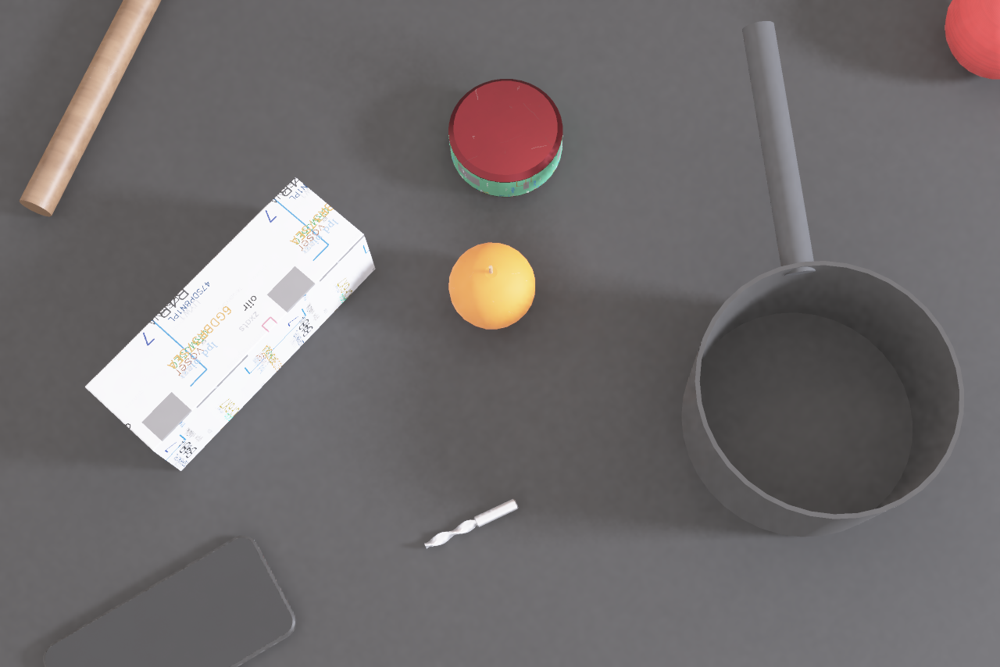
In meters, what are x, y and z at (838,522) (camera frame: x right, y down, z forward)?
(0.213, 0.119, 0.778)

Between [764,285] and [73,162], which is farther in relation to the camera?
[73,162]

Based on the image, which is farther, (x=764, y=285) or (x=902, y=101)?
(x=902, y=101)

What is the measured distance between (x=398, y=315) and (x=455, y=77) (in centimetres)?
19.9

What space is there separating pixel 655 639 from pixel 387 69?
0.475 metres

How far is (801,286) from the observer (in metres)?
0.847

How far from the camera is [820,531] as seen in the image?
0.825 m

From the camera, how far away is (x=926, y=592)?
840mm

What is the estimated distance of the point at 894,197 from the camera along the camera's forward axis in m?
0.927

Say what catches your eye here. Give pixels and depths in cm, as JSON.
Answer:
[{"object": "box", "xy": [234, 324], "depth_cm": 83.5}, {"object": "can", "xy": [505, 137], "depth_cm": 91.0}]

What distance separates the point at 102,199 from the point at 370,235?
0.208 metres

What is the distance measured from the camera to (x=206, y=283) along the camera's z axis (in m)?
0.844

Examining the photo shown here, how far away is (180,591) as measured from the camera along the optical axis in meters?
0.843

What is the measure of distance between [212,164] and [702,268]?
1.249 ft

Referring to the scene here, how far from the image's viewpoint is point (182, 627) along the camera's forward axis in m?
0.835

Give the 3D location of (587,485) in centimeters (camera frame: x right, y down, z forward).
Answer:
(6.2, 10.7, 86.7)

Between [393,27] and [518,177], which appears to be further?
[393,27]

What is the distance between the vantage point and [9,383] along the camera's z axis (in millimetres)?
898
